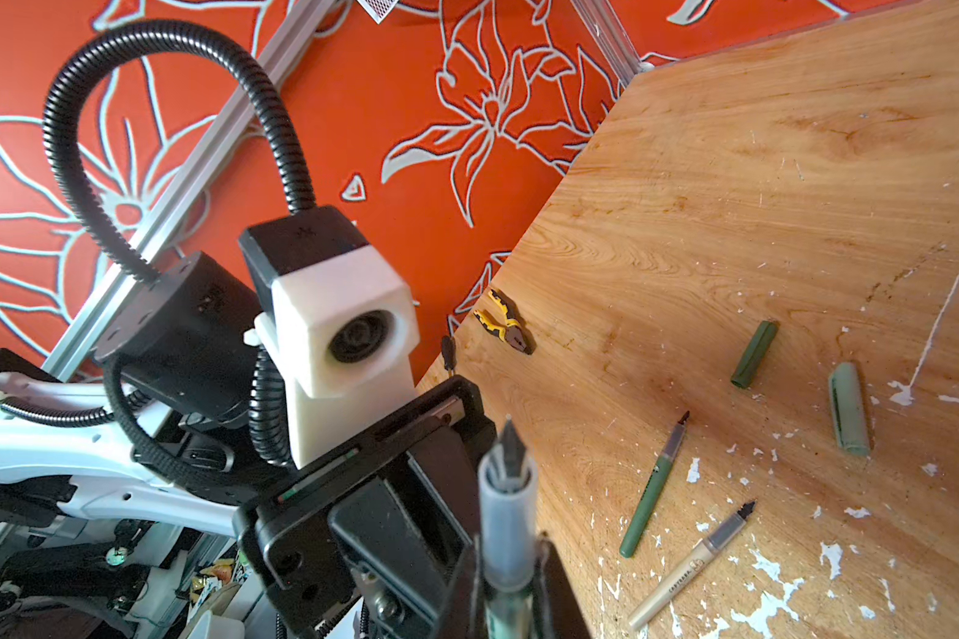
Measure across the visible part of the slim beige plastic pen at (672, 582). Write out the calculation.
True size ≈ 12.4 cm
Opposite edges: (629, 626), (754, 502)
Size in pixels = √((754 - 629)² + (626 - 502)²) = 176 px
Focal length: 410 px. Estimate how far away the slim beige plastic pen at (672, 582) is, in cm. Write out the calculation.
Distance from the camera = focal length × true size / size in pixels = 410 × 12.4 / 176 = 28.9 cm
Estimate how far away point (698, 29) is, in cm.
62.8
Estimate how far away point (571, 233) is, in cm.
63.8
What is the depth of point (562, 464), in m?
0.43
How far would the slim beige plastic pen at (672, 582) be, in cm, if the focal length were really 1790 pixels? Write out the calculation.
Distance from the camera = focal length × true size / size in pixels = 1790 × 12.4 / 176 = 126.1 cm
